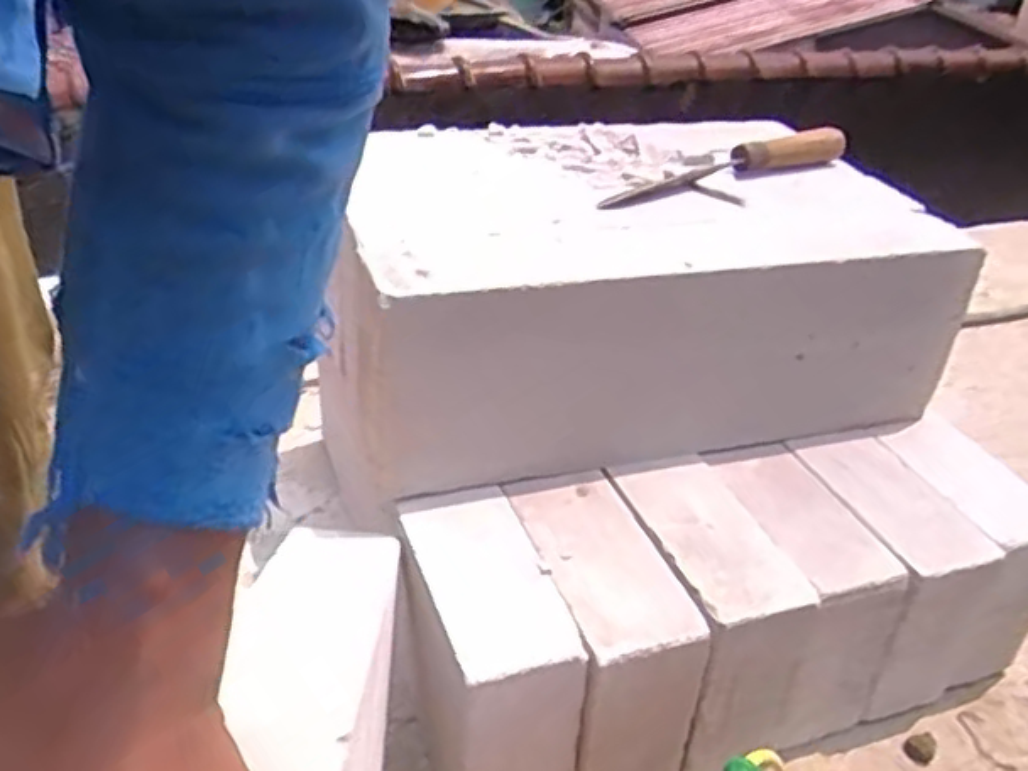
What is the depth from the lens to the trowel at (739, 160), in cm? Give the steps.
Opposite edges: (601, 200), (846, 148)
Physical size across the view ≈ 26.4 cm
Apparent size = sqrt((846 - 601)^2 + (200 - 148)^2) = 250 px
Focal length ≈ 950 px
Distance from the camera = focal length * physical size / apparent size = 950 * 26.4 / 250 = 100.3 cm
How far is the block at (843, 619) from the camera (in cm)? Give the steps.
Opposite edges: (781, 446), (842, 730)
Physical size across the view ≈ 28.3 cm
Apparent size = sqrt((842 - 781)^2 + (730 - 446)^2) = 290 px
Distance from the camera = focal length * physical size / apparent size = 950 * 28.3 / 290 = 92.7 cm
